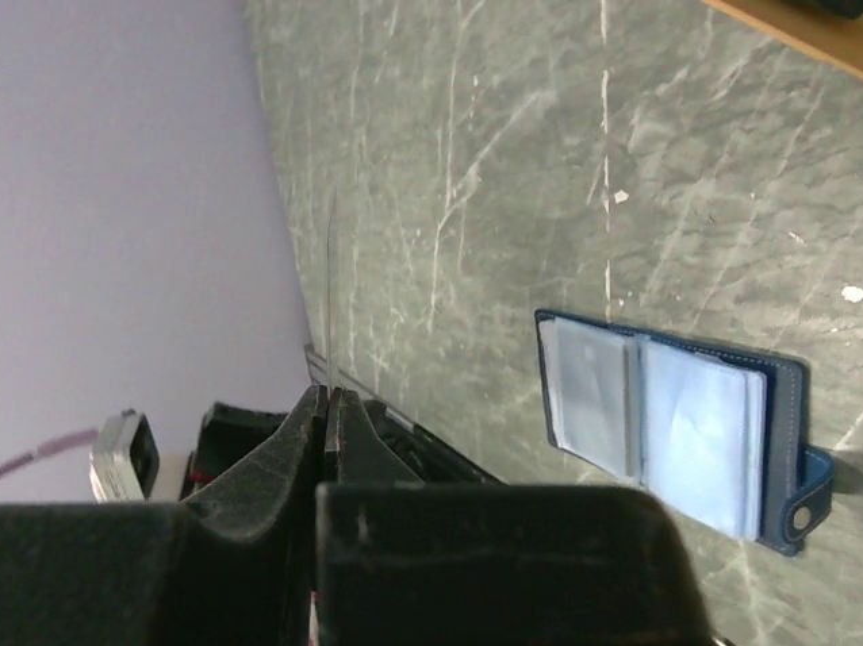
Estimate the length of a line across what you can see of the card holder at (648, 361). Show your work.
Actual size ≈ 16.5 cm
Opposite edges: (544, 406), (832, 465)
Apparent size = √((832 − 544)² + (465 − 406)²) = 294 px
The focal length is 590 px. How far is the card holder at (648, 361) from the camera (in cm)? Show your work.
Depth = focal length × actual size ÷ apparent size = 590 × 16.5 ÷ 294 = 33.1 cm
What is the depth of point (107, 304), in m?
0.699
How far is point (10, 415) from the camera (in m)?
0.670
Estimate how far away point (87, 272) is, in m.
0.681
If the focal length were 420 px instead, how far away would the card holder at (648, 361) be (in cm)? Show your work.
Depth = focal length × actual size ÷ apparent size = 420 × 16.5 ÷ 294 = 23.6 cm
